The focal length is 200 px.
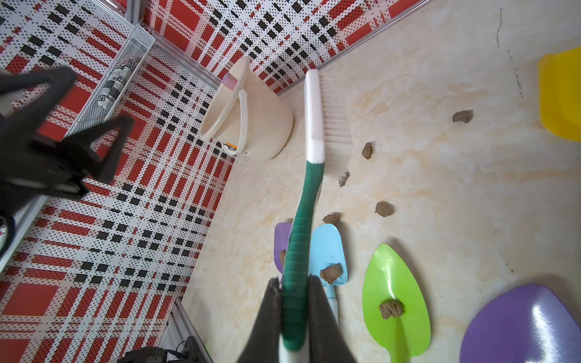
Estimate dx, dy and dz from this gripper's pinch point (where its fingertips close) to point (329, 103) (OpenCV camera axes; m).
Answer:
(0.025, -0.099, 0.047)

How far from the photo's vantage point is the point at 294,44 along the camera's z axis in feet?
1.984

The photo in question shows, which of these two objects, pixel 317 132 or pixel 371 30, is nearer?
pixel 317 132

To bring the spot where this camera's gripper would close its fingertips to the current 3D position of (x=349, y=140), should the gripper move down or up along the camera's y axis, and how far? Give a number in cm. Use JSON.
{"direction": "up", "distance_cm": 7.3}

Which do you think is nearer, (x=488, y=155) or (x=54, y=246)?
(x=488, y=155)

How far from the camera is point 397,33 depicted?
0.404m

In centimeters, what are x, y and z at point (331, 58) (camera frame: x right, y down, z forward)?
(11.1, -32.2, 58.5)

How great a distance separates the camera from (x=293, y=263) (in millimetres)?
86

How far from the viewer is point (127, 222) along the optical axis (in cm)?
62.3

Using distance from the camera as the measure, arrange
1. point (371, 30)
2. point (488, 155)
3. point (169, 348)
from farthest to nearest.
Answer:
point (169, 348) → point (371, 30) → point (488, 155)

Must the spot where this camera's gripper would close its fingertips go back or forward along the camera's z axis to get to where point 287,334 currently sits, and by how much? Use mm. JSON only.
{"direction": "back", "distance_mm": 22}

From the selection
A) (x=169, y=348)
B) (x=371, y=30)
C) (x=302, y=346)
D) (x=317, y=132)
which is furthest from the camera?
(x=169, y=348)

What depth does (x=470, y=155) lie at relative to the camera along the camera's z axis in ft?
0.774

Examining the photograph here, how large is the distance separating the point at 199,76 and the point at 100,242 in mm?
601

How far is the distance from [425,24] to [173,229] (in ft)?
2.777

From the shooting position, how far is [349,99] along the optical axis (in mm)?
434

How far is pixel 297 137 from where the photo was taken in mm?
529

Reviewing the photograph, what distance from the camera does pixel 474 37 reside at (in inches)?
11.27

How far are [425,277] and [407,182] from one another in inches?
4.35

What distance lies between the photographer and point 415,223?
0.250 metres

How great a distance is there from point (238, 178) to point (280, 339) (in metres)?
0.660

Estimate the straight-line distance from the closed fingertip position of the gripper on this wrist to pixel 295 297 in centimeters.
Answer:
1.8

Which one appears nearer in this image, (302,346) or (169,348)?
(302,346)

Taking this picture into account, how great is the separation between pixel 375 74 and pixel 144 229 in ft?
2.517

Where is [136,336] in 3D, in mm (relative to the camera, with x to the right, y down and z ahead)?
(-485, 457, 628)

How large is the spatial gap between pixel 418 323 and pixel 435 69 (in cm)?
32.5

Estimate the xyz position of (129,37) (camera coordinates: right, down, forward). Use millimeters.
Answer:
(-487, -393, 605)
